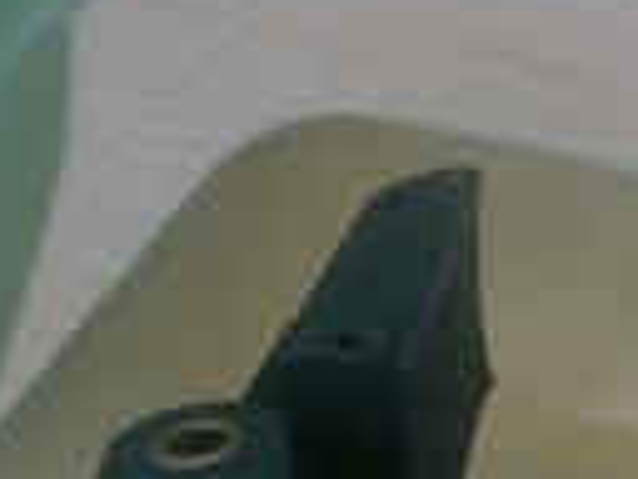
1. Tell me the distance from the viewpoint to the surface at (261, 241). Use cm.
25.6 centimeters
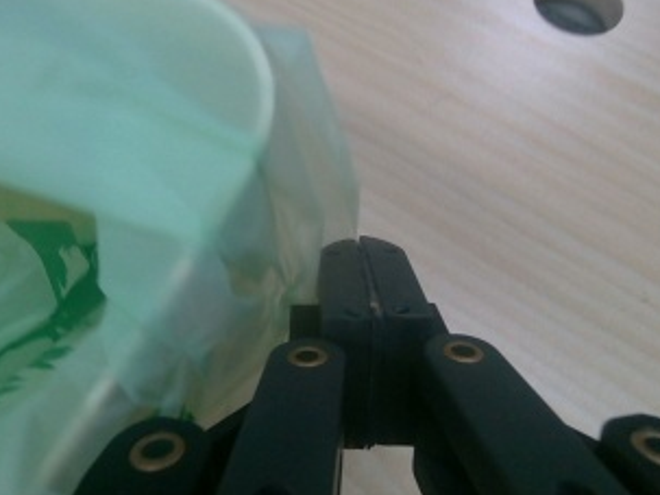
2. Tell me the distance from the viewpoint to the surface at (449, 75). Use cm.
25.1 centimeters
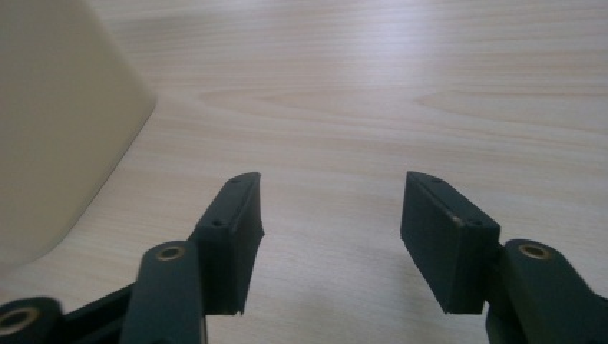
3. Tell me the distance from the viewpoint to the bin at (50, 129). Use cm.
15.8 centimeters
